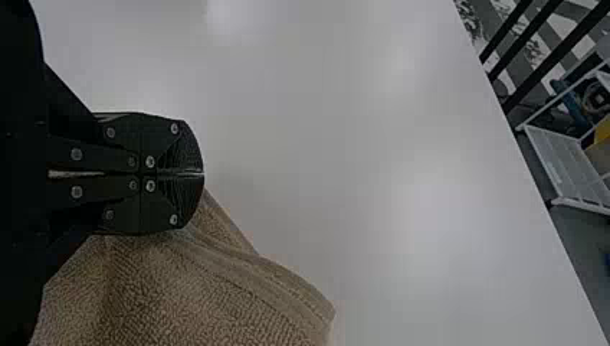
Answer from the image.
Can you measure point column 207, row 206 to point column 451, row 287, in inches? Point column 207, row 206 and point column 451, row 287 sit about 7 in from each other.
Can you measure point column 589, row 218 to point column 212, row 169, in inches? Point column 589, row 218 and point column 212, row 169 sit about 81 in from each other.
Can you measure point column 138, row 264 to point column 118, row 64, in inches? Point column 138, row 264 and point column 118, row 64 sit about 8 in from each other.
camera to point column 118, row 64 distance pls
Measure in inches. From the lens, point column 118, row 64 is about 11 in away.
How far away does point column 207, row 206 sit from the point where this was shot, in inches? The camera sees point column 207, row 206 at a depth of 8 in.
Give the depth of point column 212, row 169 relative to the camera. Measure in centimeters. Point column 212, row 169 is at a depth of 23 cm.
